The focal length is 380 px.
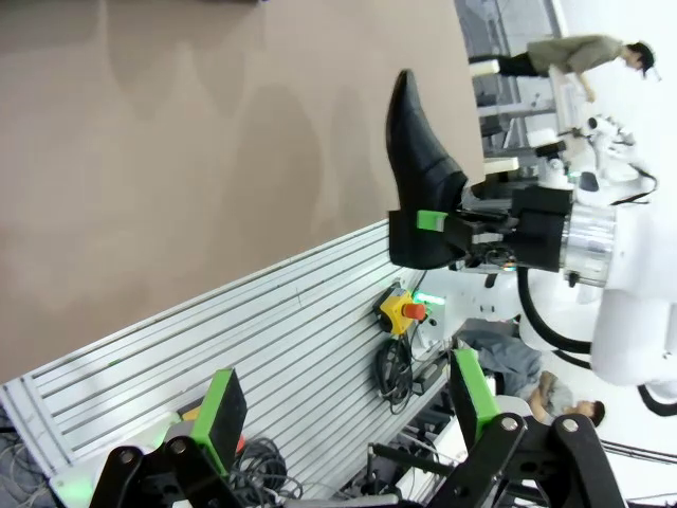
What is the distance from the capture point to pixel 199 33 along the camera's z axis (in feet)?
1.249

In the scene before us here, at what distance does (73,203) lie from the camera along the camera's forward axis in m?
0.304

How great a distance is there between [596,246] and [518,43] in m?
4.458

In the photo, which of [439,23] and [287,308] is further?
[439,23]

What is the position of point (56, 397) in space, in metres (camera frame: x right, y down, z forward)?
(-0.381, 0.184, 0.393)

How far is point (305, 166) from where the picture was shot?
518mm

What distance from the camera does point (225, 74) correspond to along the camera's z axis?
1.362 ft

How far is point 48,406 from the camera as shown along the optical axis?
0.381m

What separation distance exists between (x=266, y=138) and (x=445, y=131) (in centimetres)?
49.2

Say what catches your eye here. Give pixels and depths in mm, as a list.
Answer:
- shoe (418, 175): 463 mm

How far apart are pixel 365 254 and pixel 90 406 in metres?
0.612

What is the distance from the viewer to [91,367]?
43.5 centimetres

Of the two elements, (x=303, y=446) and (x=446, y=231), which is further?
(x=303, y=446)

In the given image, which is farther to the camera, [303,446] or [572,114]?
[572,114]

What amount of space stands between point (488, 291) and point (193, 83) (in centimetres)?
73.9

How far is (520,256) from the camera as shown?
0.371 m

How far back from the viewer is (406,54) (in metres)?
0.689

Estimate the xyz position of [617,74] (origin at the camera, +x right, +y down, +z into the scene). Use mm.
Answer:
(2735, -1834, 2778)
